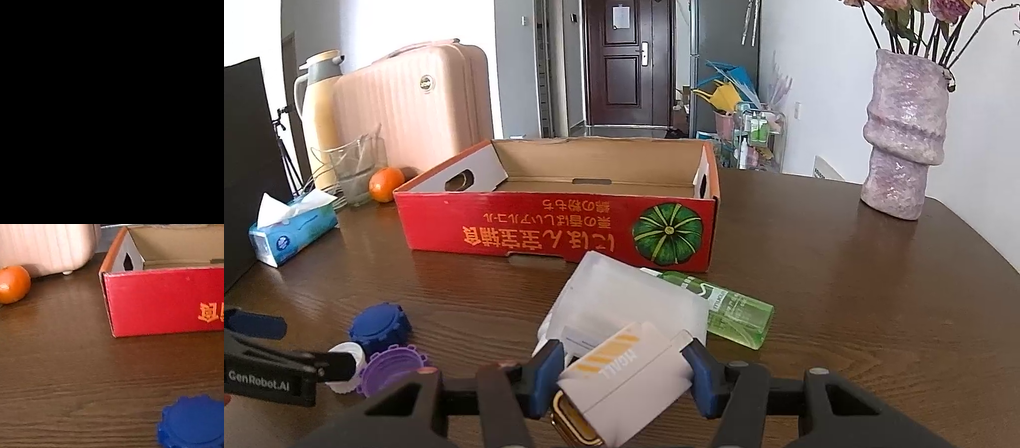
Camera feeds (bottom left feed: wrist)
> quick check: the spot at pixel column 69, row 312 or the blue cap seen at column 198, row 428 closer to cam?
the blue cap seen at column 198, row 428
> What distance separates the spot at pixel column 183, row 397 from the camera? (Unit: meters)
around 0.205 m
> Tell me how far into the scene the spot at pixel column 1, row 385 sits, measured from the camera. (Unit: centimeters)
around 28.6 cm
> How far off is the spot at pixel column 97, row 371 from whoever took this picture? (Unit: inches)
around 10.9 in
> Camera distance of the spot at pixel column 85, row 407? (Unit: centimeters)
around 23.9 cm
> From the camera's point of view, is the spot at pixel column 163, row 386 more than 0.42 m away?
no
